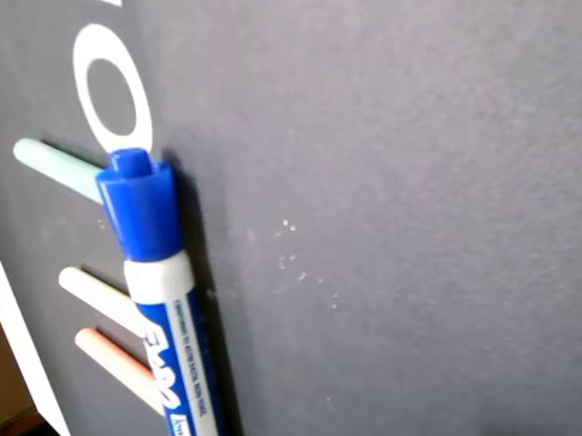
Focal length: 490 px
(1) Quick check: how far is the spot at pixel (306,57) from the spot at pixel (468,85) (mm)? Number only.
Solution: 32
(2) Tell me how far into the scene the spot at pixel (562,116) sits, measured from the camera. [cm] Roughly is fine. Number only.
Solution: 6
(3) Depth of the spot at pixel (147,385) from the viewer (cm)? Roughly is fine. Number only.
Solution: 19
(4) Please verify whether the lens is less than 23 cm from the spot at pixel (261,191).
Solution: Yes.
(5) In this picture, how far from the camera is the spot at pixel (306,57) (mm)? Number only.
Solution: 90
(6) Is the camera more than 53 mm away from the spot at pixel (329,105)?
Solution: Yes.
